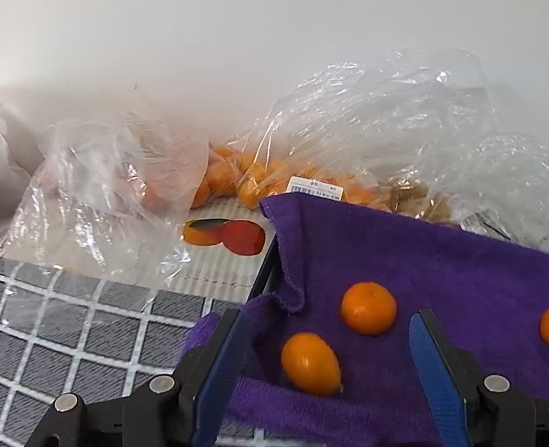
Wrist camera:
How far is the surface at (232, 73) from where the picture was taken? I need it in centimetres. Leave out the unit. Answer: 38.7
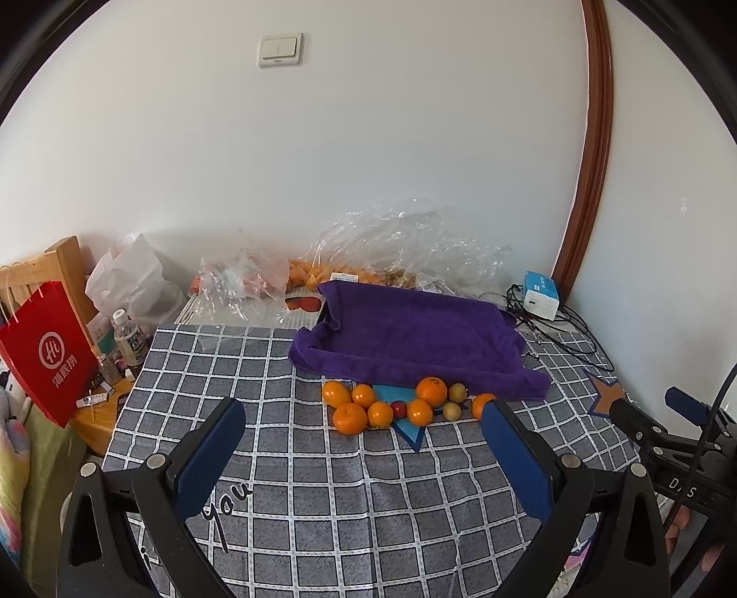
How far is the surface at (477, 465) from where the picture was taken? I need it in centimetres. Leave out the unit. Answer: 28.8
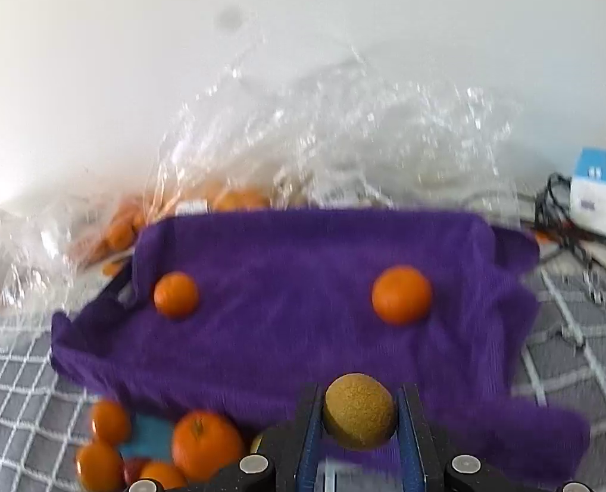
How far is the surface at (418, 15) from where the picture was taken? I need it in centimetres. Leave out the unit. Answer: 36.2
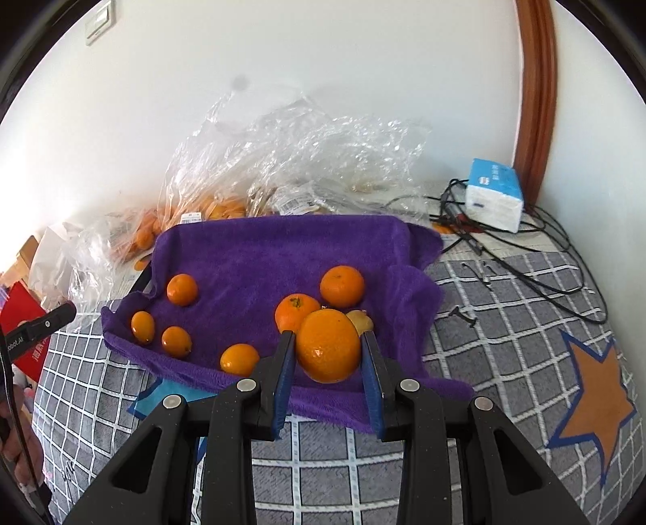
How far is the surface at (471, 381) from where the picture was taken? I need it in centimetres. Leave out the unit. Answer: 16.7
